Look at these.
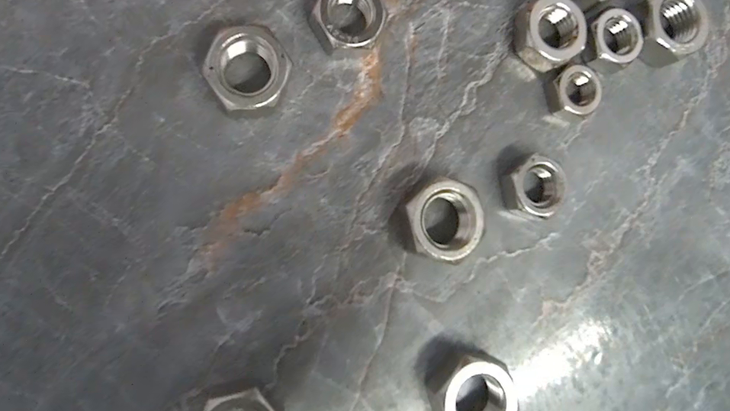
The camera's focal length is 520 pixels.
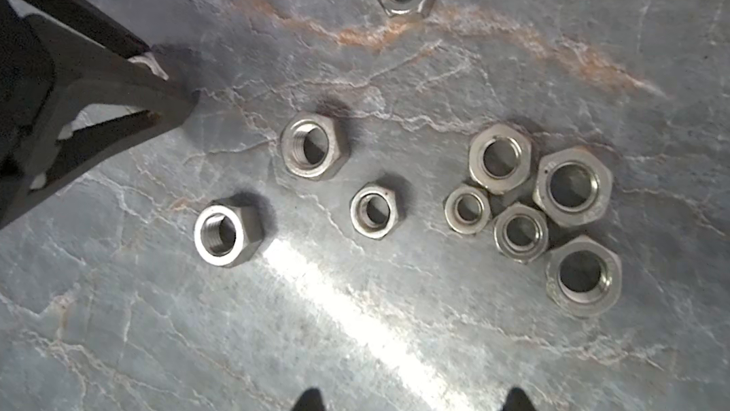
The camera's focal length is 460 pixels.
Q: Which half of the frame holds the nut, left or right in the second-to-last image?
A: Left
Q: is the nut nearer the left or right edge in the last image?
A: Right
